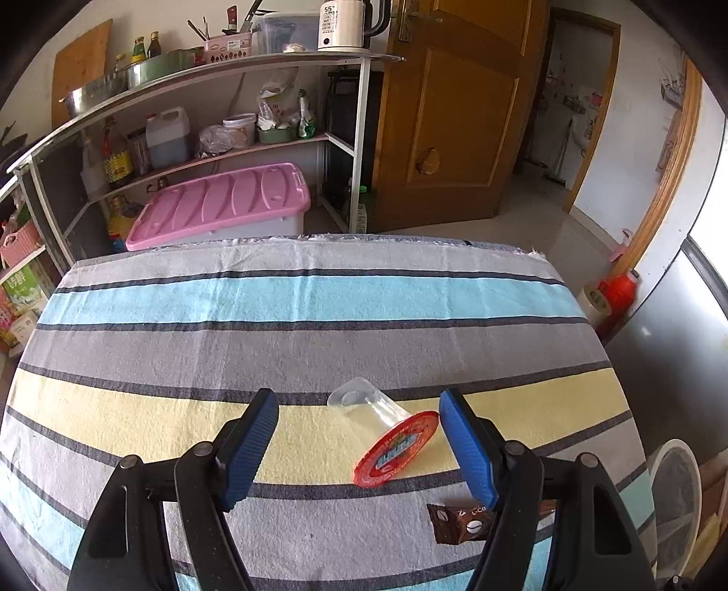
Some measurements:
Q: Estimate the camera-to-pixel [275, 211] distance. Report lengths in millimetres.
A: 624 mm
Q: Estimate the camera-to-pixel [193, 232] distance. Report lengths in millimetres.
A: 574 mm
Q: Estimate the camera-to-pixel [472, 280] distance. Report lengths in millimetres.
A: 222 mm
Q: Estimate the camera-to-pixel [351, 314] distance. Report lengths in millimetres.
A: 188 mm
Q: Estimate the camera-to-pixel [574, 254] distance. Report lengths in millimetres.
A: 1294 mm
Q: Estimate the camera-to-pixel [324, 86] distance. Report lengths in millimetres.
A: 819 mm
